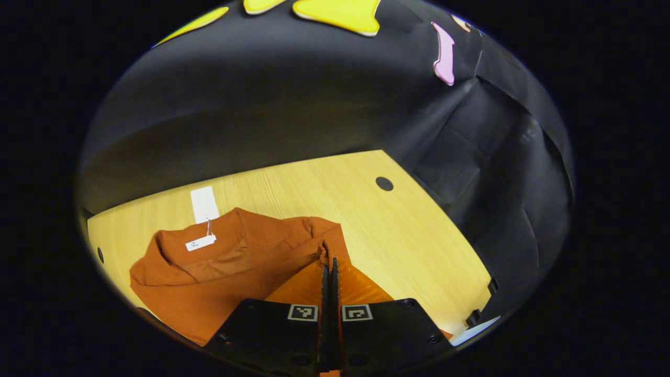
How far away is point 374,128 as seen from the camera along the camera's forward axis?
16.56 inches

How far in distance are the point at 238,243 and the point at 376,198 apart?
1.014 feet

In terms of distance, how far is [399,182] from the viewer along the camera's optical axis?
0.460 meters

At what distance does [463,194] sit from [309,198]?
827 millimetres

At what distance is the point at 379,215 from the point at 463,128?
726mm

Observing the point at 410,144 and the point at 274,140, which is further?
the point at 410,144

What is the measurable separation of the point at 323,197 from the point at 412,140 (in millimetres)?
489

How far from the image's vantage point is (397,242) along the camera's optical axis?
30.9 cm

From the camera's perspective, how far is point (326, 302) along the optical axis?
0.076 meters

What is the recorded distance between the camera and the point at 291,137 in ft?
1.021

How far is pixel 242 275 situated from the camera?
178 mm

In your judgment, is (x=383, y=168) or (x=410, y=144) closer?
(x=383, y=168)

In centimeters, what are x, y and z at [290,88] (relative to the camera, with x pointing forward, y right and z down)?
(21.3, -6.9, -18.5)

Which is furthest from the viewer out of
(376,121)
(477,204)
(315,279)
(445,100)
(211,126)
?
(477,204)

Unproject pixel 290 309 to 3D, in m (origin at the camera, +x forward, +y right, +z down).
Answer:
(0.061, -0.021, 0.065)

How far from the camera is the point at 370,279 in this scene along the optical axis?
0.102 meters

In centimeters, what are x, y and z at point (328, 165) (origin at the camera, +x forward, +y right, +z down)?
(41.4, -1.3, -7.3)

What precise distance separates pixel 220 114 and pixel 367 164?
1.287 feet

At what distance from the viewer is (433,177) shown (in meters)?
0.794

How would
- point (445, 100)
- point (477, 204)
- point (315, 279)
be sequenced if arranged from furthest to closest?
point (477, 204)
point (445, 100)
point (315, 279)

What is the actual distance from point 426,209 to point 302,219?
33.8 centimetres

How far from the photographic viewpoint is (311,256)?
0.225 m

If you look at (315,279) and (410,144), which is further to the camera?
(410,144)
